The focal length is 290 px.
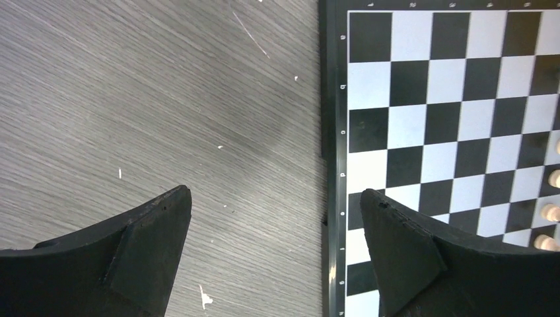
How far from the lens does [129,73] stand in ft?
0.590

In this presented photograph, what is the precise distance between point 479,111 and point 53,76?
0.301 m

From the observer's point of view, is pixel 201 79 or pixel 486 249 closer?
pixel 486 249

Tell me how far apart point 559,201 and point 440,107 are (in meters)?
0.172

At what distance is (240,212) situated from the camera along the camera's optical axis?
220 mm

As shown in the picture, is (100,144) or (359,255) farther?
(359,255)

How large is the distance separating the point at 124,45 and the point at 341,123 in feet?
0.489

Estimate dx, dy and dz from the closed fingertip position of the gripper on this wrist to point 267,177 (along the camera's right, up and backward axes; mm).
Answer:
(-7, 4, -68)

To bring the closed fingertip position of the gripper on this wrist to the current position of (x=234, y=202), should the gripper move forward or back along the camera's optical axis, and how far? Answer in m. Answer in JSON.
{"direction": "forward", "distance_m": 0.067}

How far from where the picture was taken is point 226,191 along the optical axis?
21.3 cm

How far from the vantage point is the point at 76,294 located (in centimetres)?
6.5

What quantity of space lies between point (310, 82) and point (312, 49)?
0.023 metres

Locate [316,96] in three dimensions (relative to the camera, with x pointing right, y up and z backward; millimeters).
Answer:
(27, 47, -210)

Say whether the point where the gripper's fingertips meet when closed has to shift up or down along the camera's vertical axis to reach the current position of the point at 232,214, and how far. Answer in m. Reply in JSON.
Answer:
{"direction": "down", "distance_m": 0.024}

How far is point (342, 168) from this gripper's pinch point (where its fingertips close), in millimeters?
79

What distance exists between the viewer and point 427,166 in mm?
227

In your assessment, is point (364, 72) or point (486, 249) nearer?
point (486, 249)

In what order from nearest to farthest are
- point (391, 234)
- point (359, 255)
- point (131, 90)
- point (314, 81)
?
point (391, 234), point (131, 90), point (314, 81), point (359, 255)

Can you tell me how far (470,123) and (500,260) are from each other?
0.208 m

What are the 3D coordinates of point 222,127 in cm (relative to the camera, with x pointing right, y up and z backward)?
(-4.1, 2.3, -20.1)

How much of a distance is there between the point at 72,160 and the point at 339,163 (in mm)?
181

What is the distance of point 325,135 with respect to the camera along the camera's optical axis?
8.22 inches

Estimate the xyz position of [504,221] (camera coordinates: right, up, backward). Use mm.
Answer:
(207, -57, -261)

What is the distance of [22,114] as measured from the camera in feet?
0.567

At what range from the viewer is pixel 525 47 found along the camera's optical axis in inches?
8.67

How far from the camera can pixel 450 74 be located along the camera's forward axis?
211mm

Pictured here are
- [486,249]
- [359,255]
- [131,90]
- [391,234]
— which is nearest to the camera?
[486,249]
